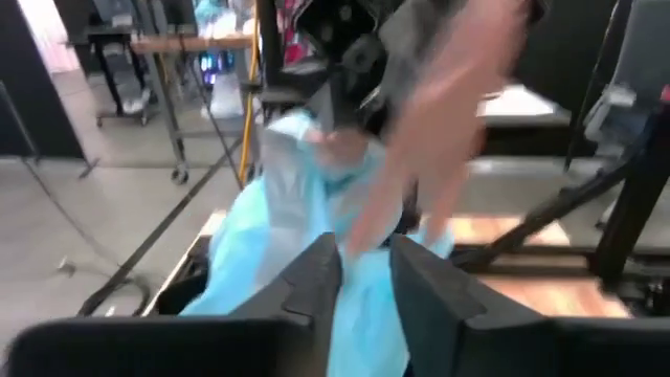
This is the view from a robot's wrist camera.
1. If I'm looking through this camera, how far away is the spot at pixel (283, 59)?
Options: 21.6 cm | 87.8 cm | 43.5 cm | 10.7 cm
87.8 cm
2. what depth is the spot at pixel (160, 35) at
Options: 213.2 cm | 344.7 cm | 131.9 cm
213.2 cm
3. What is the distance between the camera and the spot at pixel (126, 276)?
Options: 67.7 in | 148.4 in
67.7 in
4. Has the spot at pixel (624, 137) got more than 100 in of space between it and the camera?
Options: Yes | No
No
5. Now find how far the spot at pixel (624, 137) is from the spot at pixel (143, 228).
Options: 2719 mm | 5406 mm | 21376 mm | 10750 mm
2719 mm
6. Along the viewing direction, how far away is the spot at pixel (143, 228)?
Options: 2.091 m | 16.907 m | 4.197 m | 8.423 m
2.091 m
